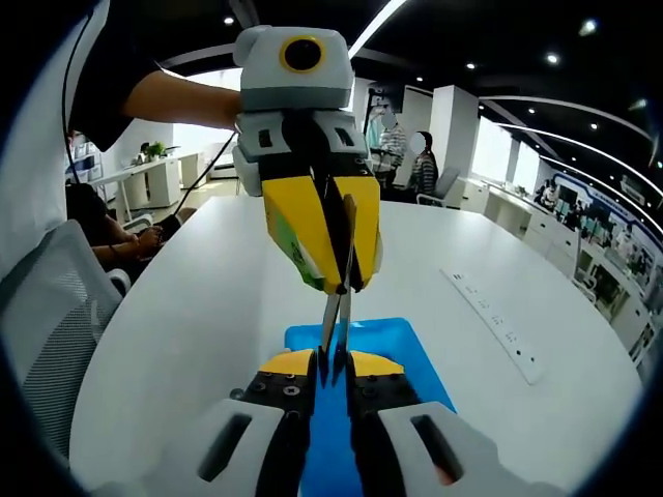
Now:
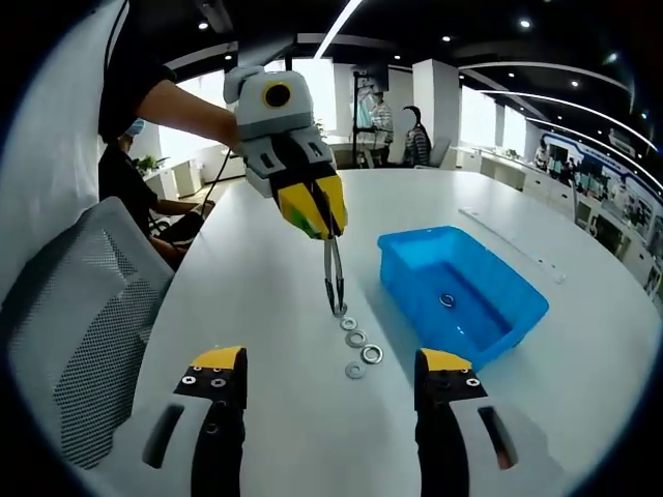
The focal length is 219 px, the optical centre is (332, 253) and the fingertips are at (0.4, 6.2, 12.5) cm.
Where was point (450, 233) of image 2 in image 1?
[395, 327]
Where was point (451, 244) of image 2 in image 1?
[394, 339]
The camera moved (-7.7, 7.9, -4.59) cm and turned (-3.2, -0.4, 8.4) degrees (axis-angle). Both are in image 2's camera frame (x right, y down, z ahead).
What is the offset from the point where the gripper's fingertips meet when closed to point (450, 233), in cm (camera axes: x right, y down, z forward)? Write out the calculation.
Same point in image 1: (395, 327)
Lens distortion: too large to triangulate
Depth by eye ≈ 25.4 cm
Right of the camera ≈ 15.1 cm
Down from the camera ≈ -2.6 cm
Offset = (right, down, depth) - fingertips = (15.1, -2.6, 25.4) - (0.4, 6.2, 12.5) = (14.7, -8.8, 12.9) cm
Between the fingers? no
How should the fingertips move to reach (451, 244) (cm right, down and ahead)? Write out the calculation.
Same point in image 1: (394, 339)
Lens distortion: too large to triangulate
Depth by eye ≈ 25.8 cm
Right of the camera ≈ 15.5 cm
Down from the camera ≈ -1.1 cm
Offset = (right, down, depth) - fingertips = (15.5, -1.1, 25.8) - (0.4, 6.2, 12.5) = (15.1, -7.3, 13.3) cm
Between the fingers? no
